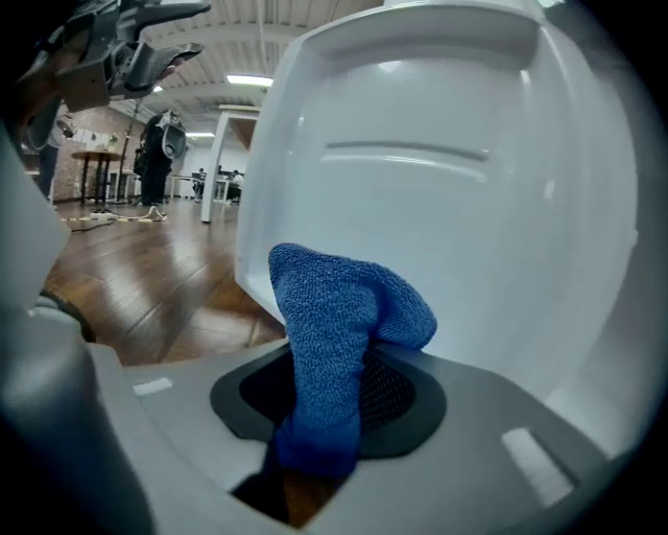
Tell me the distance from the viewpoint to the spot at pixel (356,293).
8.1 centimeters
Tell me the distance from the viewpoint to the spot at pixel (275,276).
9.5 centimeters
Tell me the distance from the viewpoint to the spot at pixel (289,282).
8.6 centimeters
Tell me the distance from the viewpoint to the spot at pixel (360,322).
7.9 centimeters
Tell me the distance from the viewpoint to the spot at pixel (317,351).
7.3 centimeters
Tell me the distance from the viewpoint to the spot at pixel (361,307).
7.9 centimeters
